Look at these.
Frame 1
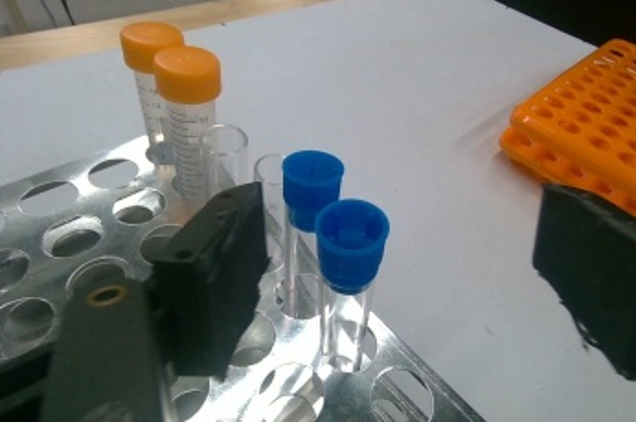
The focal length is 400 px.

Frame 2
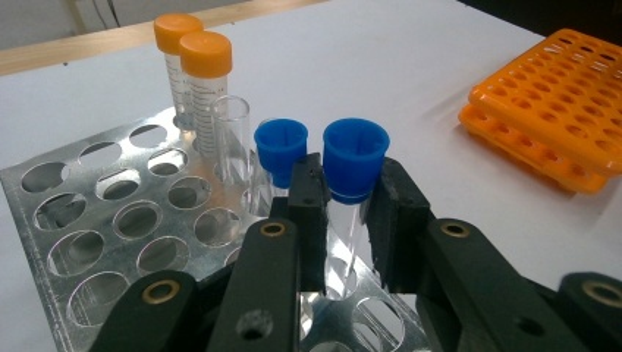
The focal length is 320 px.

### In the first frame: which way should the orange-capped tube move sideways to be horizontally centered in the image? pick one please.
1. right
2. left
1

